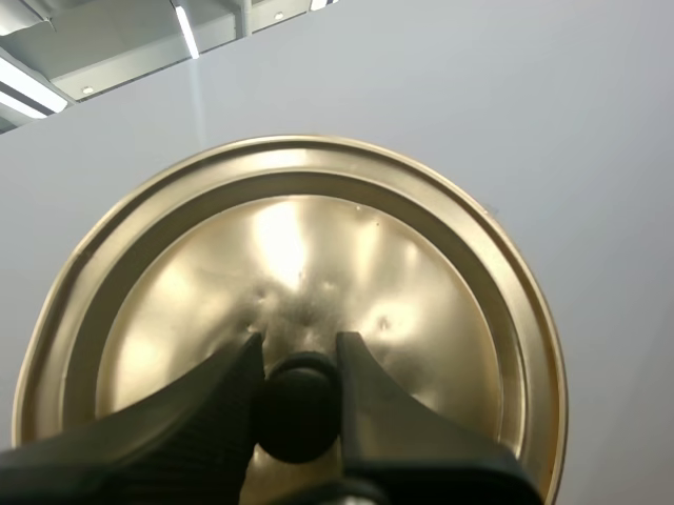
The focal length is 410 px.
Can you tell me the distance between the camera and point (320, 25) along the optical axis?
364mm

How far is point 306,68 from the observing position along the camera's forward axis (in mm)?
360

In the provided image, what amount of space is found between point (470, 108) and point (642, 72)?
0.596 feet

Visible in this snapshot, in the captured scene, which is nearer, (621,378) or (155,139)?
(155,139)

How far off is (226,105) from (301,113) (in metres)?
0.06

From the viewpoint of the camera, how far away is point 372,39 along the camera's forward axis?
0.37 m

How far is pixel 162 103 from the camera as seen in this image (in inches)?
13.59

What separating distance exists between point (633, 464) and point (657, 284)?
0.627ft

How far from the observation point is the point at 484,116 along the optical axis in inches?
14.85

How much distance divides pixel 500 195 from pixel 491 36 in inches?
5.89

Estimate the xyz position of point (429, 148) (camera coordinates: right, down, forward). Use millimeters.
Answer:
(79, -89, 373)

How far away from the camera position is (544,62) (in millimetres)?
386

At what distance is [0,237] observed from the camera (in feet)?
1.08

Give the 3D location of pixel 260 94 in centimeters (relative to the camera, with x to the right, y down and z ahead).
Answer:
(-7.0, -13.2, 35.4)

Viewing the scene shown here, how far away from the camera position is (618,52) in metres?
0.39

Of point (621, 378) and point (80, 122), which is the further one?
point (621, 378)

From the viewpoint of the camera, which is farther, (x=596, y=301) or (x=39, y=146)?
(x=596, y=301)

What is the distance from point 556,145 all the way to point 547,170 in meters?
0.03

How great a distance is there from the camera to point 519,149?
1.249 ft

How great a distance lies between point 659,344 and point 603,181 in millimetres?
180

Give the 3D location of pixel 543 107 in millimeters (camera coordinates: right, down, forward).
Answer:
(190, -131, 384)
